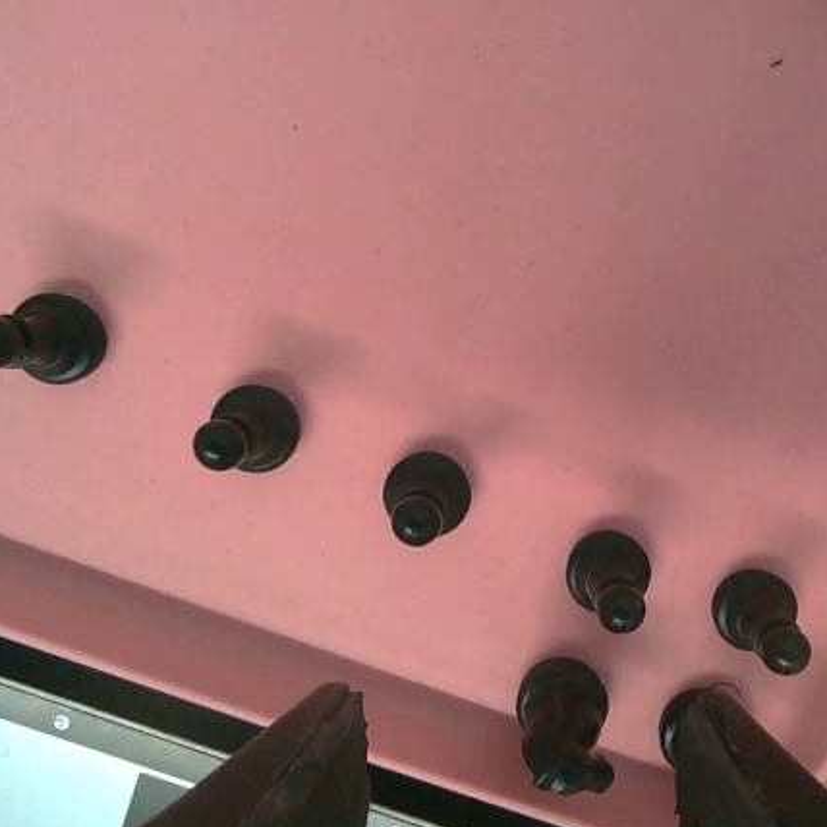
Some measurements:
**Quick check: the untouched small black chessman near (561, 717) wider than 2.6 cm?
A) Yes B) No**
B

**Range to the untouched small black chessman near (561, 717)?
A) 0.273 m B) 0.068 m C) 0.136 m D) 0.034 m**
C

